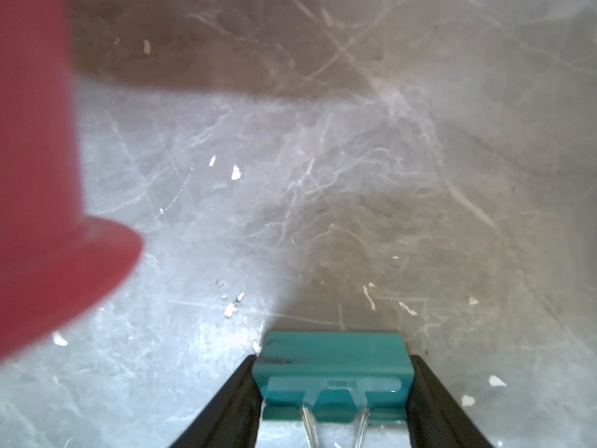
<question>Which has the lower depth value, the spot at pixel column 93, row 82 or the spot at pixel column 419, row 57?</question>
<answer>The spot at pixel column 419, row 57.</answer>
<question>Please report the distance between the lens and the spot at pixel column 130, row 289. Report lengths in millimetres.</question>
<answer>~109 millimeters.</answer>
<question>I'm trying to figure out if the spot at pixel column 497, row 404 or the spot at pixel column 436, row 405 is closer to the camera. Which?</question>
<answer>The spot at pixel column 436, row 405.</answer>
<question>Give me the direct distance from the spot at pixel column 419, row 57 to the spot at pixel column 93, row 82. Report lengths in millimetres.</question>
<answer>~119 millimeters.</answer>
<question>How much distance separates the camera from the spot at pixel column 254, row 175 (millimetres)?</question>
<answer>~96 millimeters.</answer>
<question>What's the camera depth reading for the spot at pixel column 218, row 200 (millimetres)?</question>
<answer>~100 millimeters.</answer>
